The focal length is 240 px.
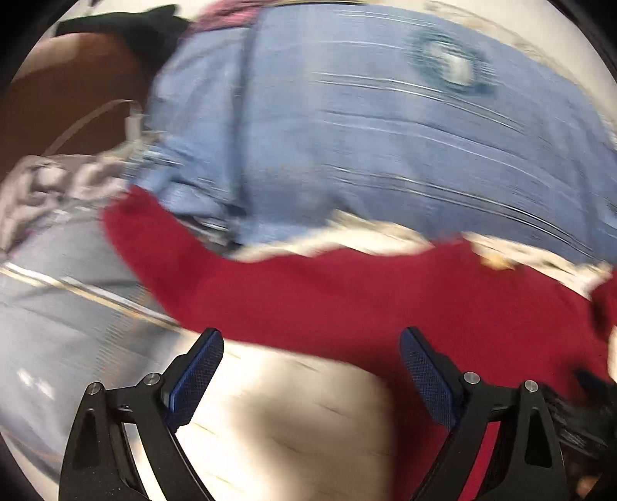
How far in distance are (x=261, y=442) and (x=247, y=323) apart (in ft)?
0.360

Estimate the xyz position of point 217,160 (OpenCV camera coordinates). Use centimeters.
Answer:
(-13.9, -15.1, 30.7)

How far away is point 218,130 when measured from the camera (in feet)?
0.963

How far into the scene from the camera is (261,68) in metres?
0.275

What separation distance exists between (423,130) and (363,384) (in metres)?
0.322

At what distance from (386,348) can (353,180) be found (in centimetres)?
22.6

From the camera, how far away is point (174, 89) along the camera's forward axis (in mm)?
286

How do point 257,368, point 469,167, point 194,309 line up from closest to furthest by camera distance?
point 257,368 → point 194,309 → point 469,167

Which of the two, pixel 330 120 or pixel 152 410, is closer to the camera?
pixel 152 410

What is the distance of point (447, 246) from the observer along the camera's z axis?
0.245 m

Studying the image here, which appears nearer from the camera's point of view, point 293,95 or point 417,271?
point 417,271

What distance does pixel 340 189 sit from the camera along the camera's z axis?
315 millimetres

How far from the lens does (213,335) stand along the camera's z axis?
9.8 centimetres

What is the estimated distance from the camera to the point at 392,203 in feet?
1.025

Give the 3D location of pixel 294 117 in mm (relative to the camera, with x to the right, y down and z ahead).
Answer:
(-25, -209, 296)

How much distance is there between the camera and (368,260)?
9.51 inches

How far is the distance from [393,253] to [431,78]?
0.276 metres

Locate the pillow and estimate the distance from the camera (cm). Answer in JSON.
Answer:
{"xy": [386, 135], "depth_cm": 28.3}

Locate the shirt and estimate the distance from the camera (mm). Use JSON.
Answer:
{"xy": [366, 301], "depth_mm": 207}
